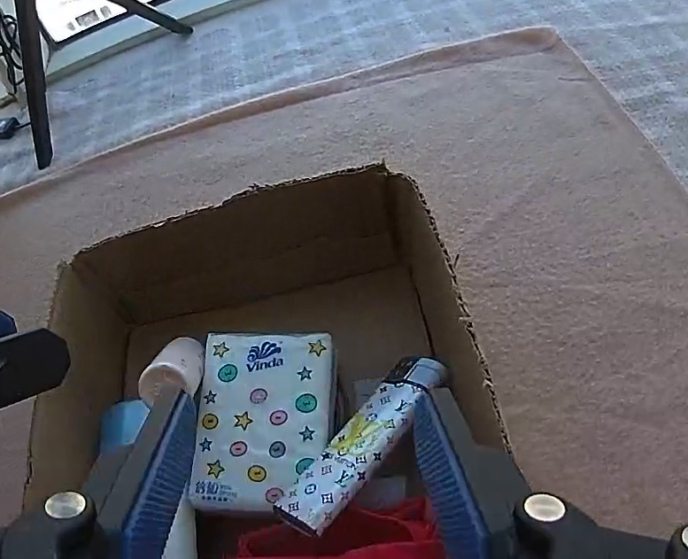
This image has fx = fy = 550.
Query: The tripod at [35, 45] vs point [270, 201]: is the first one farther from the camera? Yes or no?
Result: Yes.
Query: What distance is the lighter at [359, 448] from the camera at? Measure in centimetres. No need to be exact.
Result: 19 centimetres.
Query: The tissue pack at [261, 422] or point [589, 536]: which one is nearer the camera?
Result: Point [589, 536].
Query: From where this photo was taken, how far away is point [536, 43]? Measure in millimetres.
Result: 360 millimetres.
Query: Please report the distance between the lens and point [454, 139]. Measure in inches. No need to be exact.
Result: 13 inches.
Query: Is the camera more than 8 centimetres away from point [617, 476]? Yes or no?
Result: Yes.
